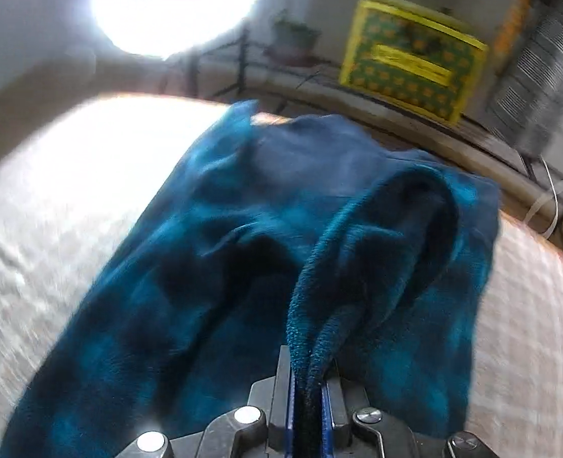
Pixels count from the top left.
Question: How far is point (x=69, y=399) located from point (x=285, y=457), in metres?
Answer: 0.122

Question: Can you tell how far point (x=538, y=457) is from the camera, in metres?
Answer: 0.113

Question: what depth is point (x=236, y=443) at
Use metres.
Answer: 0.060

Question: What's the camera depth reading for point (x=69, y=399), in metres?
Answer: 0.110

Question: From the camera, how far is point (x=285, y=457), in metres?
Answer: 0.059

